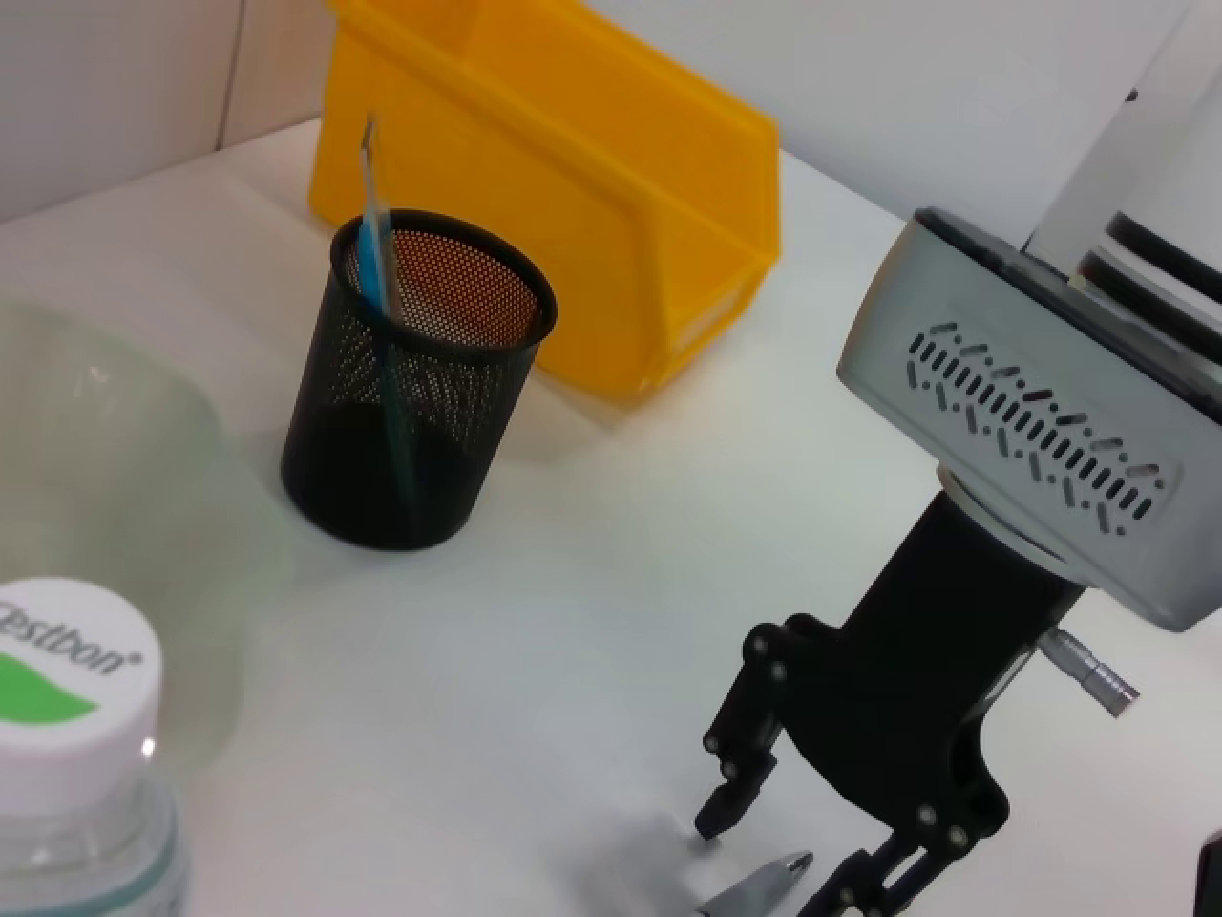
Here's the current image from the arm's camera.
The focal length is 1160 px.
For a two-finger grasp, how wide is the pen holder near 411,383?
~3.0 inches
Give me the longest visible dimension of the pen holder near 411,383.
~5.1 inches
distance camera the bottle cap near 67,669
~7.4 inches
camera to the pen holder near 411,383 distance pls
~15.7 inches
